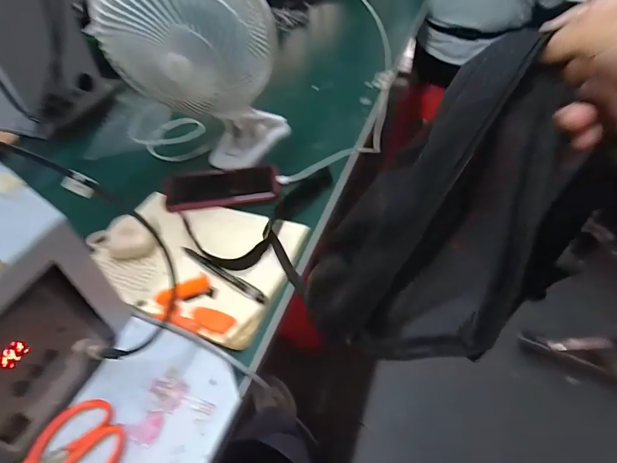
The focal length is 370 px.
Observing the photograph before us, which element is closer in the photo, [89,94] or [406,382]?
[89,94]

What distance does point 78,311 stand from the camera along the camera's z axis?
33.2cm

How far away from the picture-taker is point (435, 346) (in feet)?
0.906

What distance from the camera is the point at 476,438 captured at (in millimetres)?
1061

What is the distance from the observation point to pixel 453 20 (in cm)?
107.5

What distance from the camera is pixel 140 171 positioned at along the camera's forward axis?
0.604 metres

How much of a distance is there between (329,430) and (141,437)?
709mm

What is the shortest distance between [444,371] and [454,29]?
0.982 m

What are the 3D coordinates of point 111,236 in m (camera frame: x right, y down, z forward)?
(-0.251, 0.007, 0.456)

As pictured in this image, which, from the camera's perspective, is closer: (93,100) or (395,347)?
(395,347)

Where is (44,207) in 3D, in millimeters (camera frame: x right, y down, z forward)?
(-211, -19, 282)

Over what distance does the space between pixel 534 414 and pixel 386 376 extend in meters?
0.401

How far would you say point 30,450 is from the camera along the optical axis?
296mm

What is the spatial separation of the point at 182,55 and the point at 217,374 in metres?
0.342

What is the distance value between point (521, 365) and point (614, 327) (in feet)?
0.725

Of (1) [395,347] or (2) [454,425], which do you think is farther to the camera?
(2) [454,425]

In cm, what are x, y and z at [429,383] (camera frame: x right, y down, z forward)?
(36.0, 45.9, 116.8)

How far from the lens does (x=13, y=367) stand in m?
0.290

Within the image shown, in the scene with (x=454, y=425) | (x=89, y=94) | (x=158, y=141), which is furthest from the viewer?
(x=454, y=425)

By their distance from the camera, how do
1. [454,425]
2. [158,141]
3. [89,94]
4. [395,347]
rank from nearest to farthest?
[395,347]
[158,141]
[89,94]
[454,425]

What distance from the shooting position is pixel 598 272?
37.31 inches

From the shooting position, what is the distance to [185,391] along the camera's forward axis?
0.339 meters

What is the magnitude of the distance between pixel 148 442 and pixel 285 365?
67.4 cm
